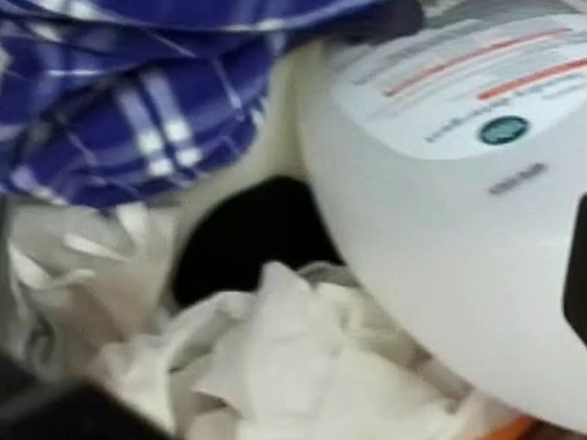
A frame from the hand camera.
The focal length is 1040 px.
> What's the depth of the spot at pixel (566,78) in this frame (millimetres)?
About 405 mm from the camera.
> what is distance of the spot at pixel (191,47) to the camera
Report lengths in millimetres.
Somewhere near 392 mm.
> the depth at the spot at pixel (54,149) (millimetres)?
The camera is 417 mm from the spot at pixel (54,149).
> what is distance of the spot at pixel (470,118) to the camera
Report lengths in millimetres.
400 mm or so.
> distance camera the spot at pixel (159,186)
Report lengths in millimetres.
Looks like 453 mm.
> Between the spot at pixel (54,149) and the spot at pixel (159,186), how far is it (millimetres)?
About 55 mm, straight-line.
> Give me the direct distance from the spot at pixel (154,33) to the spot at pixel (555,399). Report lengths in millimetres.
Somewhere around 188 mm.
